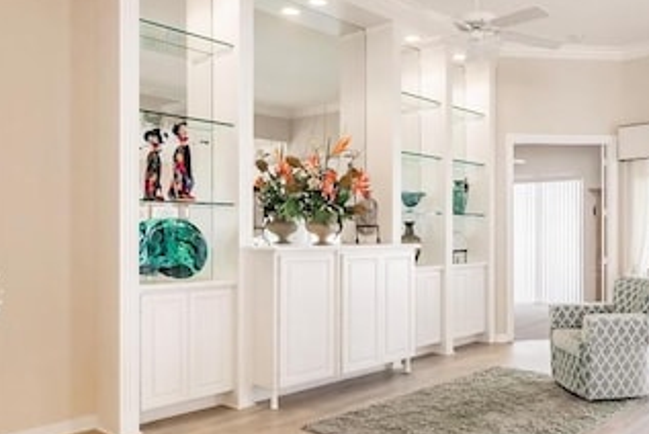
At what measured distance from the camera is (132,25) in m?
4.01

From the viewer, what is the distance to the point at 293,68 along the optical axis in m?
5.69

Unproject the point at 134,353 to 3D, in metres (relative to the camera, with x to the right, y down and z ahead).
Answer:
(-1.16, 0.85, 3.99)

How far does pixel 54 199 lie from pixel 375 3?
308 centimetres

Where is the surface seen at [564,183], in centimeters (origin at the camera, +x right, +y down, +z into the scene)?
(394, -56, 945)

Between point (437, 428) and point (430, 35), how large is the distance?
388 centimetres

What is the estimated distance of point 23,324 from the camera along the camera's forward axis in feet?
13.0

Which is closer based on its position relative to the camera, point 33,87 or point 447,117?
point 33,87

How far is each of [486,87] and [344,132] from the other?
6.32ft

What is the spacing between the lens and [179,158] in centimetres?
443

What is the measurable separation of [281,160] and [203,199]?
2.18ft

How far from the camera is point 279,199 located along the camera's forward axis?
4.72m

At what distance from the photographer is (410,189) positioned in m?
6.05

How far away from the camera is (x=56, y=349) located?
13.4 feet

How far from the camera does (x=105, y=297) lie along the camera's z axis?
13.3 feet

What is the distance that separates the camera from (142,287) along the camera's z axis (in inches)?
160

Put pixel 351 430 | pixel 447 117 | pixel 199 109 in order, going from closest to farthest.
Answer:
1. pixel 351 430
2. pixel 199 109
3. pixel 447 117

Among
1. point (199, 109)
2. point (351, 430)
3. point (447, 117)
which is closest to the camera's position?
point (351, 430)

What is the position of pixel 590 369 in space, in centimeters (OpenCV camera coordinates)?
(198, 114, 423)

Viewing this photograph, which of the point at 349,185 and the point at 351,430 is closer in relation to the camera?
the point at 351,430

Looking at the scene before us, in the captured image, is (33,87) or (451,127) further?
(451,127)

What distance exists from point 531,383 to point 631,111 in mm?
3636

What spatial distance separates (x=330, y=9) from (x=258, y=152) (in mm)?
1412
